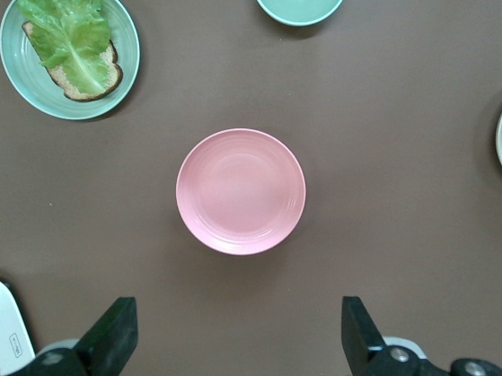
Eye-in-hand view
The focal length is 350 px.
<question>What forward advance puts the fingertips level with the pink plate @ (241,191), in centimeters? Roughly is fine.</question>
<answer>Looks like 39 centimeters.</answer>
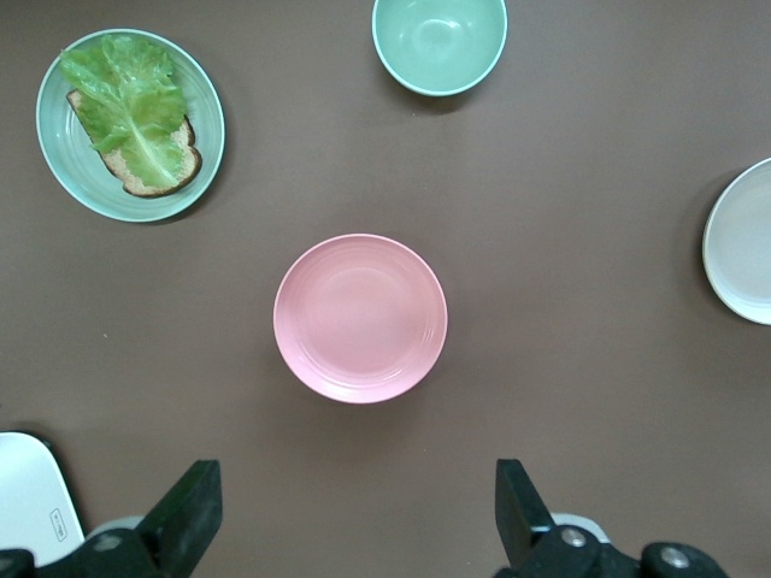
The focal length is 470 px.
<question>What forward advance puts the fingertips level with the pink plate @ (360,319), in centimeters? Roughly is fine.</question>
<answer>Looks like 39 centimeters.</answer>
